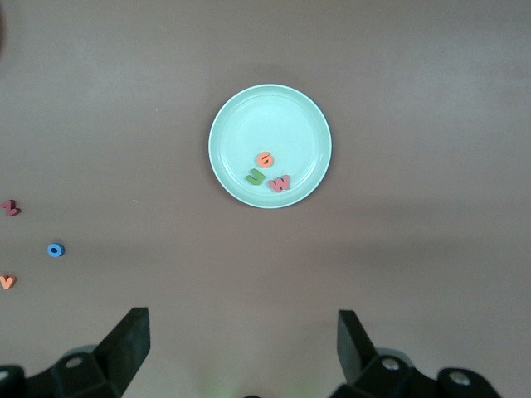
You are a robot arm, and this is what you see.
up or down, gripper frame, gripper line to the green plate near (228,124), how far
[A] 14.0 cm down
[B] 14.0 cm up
B
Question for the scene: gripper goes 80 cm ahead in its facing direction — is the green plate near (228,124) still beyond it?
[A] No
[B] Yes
A
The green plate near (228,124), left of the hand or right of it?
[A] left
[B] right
A
